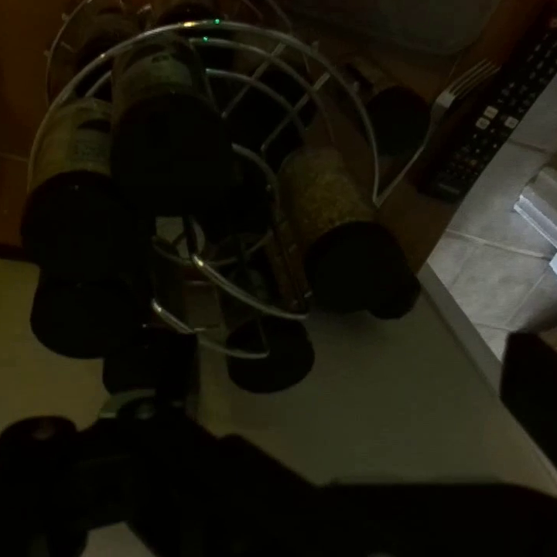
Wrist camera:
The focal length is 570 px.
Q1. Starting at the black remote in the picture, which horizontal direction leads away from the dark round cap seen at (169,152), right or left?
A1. right

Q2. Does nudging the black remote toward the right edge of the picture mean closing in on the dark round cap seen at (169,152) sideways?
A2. no

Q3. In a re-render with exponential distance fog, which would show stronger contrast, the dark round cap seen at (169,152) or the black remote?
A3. the dark round cap

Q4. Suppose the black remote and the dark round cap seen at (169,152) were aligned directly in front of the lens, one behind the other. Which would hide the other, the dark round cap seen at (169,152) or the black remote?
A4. the dark round cap

